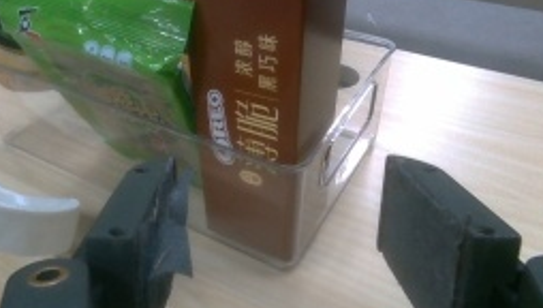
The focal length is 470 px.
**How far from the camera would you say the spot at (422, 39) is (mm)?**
1990 millimetres

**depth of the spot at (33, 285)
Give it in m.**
0.062 metres

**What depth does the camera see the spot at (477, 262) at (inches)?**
2.8 inches

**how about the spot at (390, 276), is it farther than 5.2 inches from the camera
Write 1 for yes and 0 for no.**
1

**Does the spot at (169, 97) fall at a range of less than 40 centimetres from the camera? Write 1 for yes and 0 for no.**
1

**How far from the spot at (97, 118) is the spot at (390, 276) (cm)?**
19.0 centimetres

